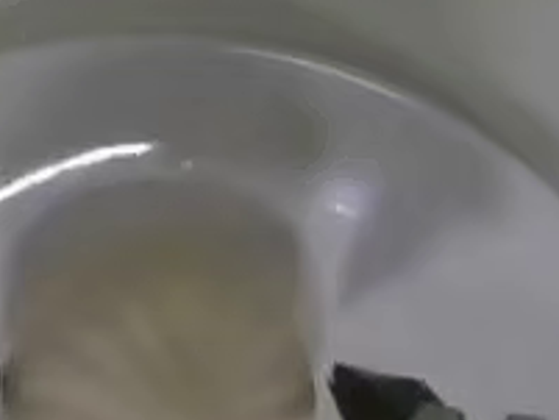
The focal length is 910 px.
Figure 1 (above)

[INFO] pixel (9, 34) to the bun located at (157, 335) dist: 4 inches
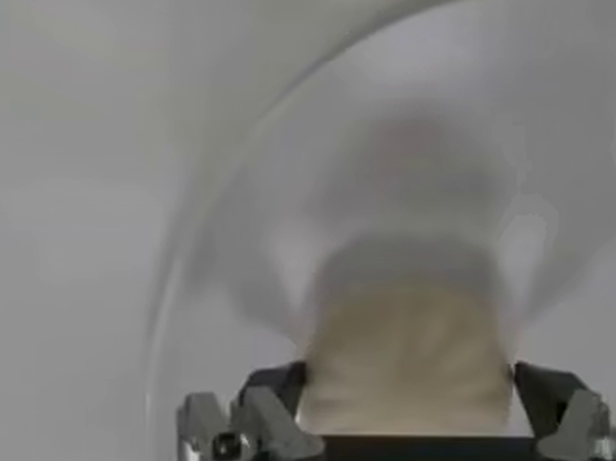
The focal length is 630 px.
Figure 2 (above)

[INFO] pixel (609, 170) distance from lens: 10 inches
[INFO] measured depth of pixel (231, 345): 10 inches
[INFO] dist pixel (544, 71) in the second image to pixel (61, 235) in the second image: 8 inches
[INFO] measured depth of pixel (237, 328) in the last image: 10 inches
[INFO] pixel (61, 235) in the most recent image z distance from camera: 10 inches
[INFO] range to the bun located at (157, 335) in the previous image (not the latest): 10 inches
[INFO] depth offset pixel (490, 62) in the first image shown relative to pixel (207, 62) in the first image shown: 2 inches
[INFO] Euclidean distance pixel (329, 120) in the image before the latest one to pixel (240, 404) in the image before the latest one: 3 inches
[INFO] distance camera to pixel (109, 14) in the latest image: 10 inches
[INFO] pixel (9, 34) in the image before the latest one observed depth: 9 inches
